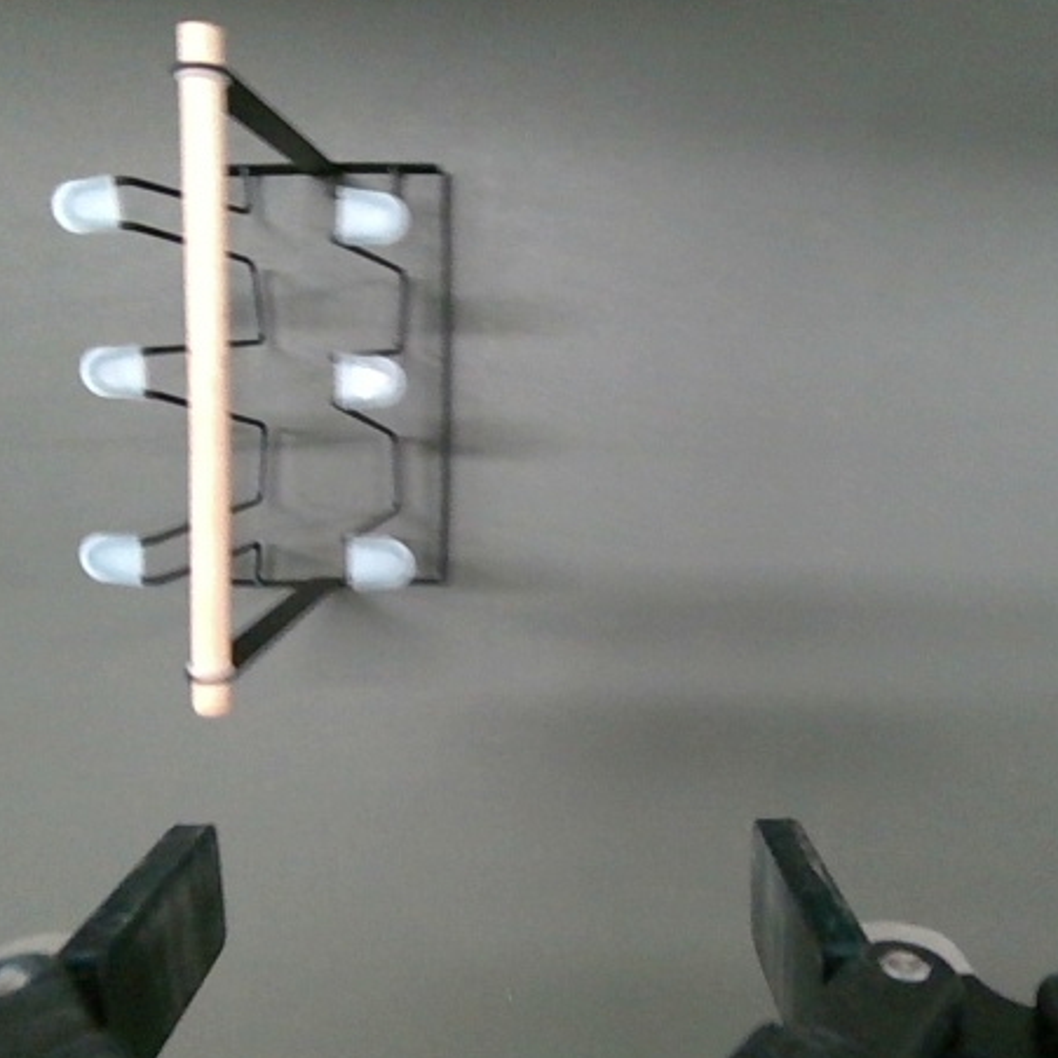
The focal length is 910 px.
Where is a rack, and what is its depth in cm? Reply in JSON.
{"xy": [353, 376], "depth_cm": 35.5}
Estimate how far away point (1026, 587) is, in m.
0.519
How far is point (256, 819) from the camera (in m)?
0.549
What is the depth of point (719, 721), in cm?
53.5
